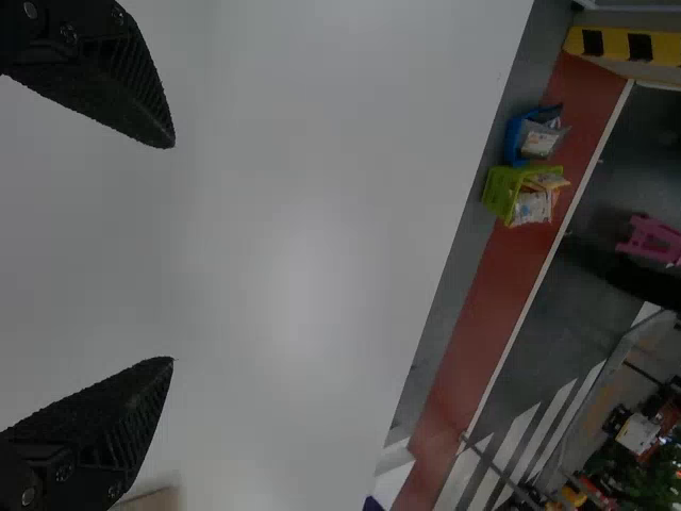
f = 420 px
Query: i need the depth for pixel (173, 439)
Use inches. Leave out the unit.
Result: 15.5
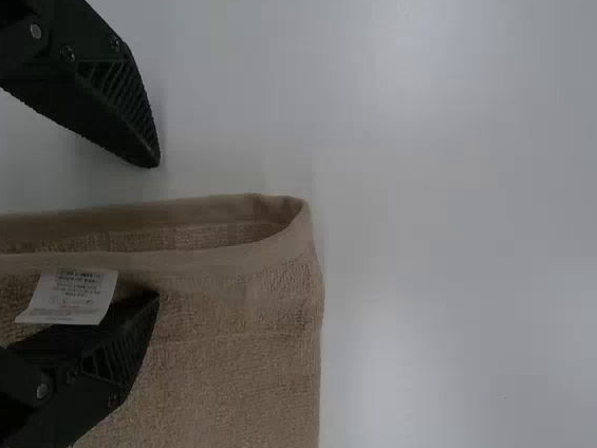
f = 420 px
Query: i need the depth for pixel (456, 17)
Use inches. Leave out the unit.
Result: 9.5
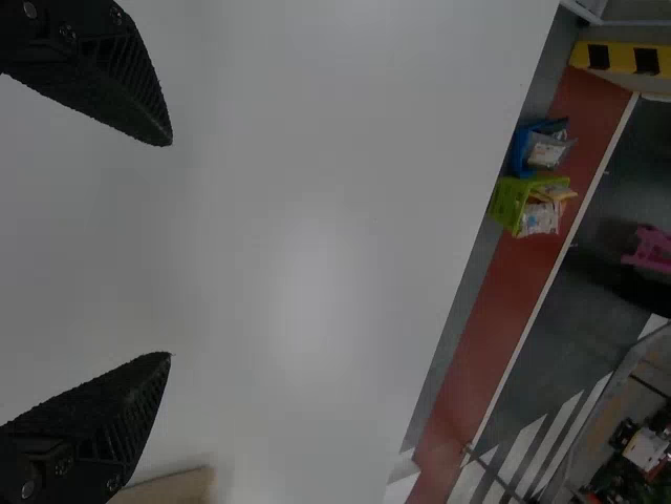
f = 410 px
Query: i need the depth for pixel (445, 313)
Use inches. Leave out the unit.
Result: 21.4
